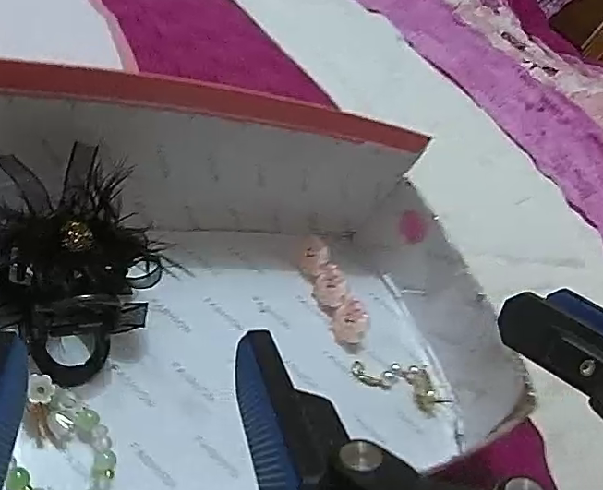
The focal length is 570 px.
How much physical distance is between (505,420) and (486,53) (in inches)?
32.83

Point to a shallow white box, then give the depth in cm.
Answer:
(210, 453), 20.8 cm

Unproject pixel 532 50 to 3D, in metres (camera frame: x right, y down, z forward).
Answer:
(0.560, -0.420, 1.184)

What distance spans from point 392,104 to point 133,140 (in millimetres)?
365

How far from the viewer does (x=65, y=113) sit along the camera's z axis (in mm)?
210

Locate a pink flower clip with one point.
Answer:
(339,296)

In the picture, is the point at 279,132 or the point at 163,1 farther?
the point at 163,1

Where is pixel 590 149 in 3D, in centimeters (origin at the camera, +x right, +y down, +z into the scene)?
(47.0, -13.5, 80.9)

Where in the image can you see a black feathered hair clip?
(57, 268)

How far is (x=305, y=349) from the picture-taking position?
27.1 cm

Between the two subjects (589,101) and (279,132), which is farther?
(589,101)

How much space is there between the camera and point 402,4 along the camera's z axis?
3.285 ft

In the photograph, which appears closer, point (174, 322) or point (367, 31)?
point (174, 322)

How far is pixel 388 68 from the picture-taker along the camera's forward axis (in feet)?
2.068

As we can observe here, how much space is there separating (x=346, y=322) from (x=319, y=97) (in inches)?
10.39

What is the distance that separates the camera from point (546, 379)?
0.336 metres

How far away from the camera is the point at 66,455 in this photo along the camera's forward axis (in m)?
0.178

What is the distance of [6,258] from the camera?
18.7cm

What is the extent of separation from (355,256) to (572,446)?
186 millimetres

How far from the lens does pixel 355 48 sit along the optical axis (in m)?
0.639

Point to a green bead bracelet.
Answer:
(76, 458)
